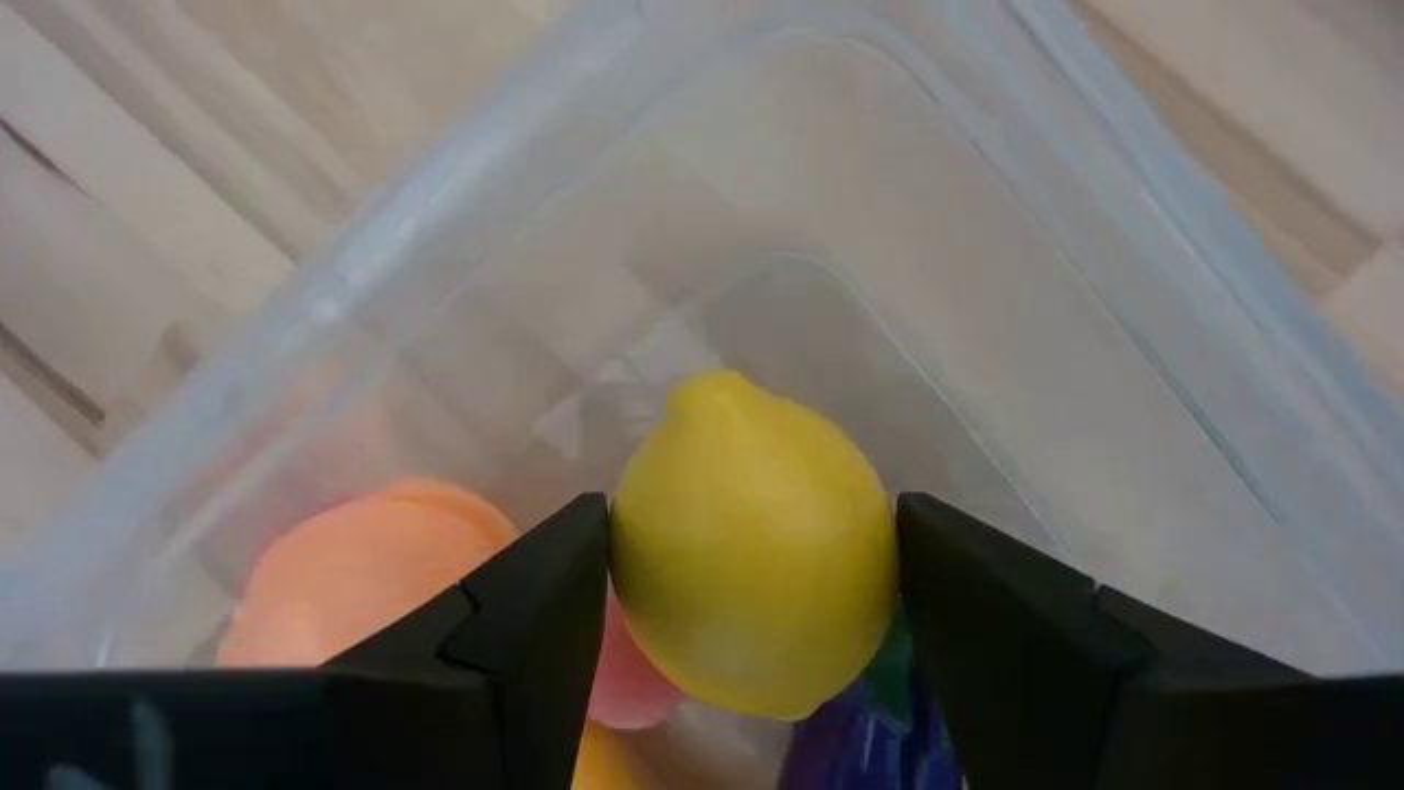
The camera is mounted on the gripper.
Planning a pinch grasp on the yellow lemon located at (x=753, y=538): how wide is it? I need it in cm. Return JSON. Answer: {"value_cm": 4.3}
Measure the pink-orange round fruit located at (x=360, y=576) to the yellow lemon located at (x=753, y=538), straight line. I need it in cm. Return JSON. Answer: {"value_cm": 6.2}
